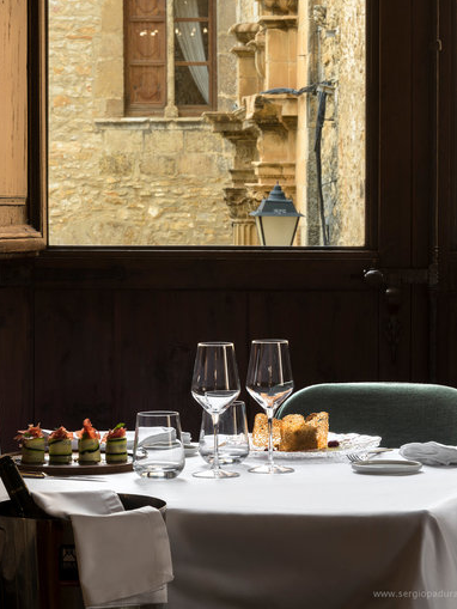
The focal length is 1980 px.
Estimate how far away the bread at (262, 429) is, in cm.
360.1
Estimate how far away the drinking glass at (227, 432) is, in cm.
340.4
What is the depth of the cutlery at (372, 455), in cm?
347.6
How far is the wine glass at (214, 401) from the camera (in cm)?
325.3
